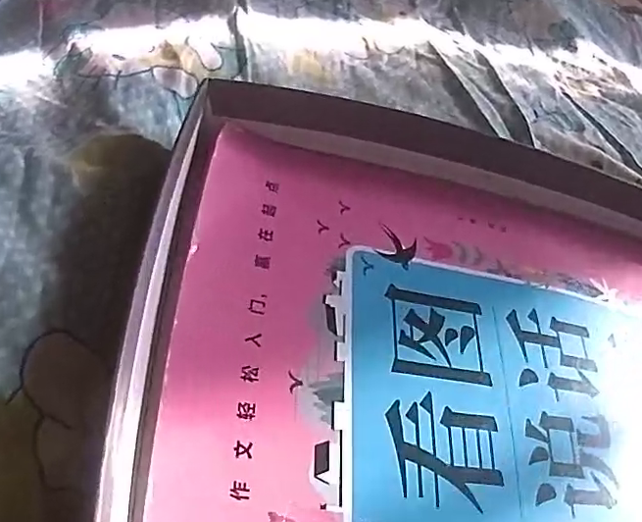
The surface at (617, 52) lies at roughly 49 cm from the camera.
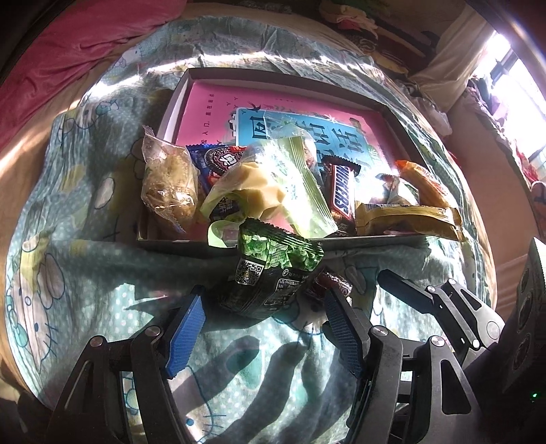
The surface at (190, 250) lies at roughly 12 cm from the camera.
